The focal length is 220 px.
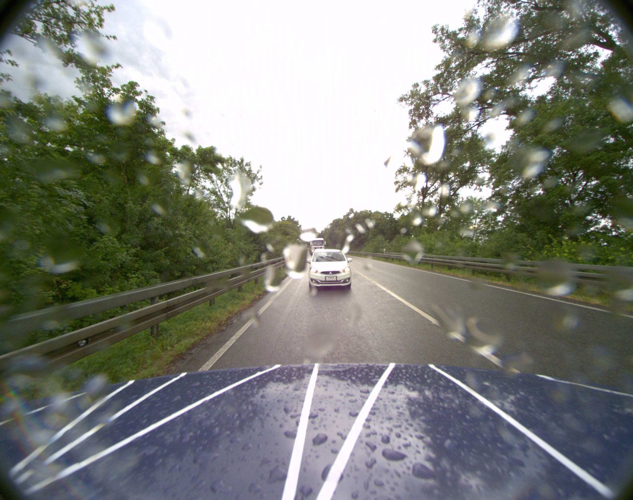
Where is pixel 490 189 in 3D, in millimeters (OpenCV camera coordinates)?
(9329, -3399, 12013)

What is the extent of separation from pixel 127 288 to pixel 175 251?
2.30 m

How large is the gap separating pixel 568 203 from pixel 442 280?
5810 millimetres

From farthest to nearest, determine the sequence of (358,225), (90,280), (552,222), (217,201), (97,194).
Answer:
1. (358,225)
2. (217,201)
3. (552,222)
4. (97,194)
5. (90,280)

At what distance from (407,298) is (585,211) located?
8.17m

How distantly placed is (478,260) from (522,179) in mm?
4375

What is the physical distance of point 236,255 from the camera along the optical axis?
11.4m

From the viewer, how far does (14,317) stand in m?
3.54

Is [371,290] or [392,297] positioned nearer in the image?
[392,297]

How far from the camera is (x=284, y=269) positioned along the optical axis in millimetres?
15823

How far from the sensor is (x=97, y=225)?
18.7ft

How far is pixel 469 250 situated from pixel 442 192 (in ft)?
80.4

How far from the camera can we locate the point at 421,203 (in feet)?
124

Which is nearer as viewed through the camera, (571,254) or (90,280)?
(90,280)

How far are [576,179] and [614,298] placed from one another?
654cm

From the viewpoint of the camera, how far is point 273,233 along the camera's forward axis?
36.2 m

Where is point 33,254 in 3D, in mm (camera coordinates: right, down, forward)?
(-4902, 39, 3836)

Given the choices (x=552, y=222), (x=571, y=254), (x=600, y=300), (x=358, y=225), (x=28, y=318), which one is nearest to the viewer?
(x=28, y=318)

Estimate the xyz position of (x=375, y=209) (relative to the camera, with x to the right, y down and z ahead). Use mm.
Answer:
(13047, -9679, 50396)

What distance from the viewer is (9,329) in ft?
11.9

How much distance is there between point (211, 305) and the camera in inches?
196

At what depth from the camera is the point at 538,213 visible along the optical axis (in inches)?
397

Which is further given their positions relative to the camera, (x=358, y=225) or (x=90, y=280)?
(x=358, y=225)
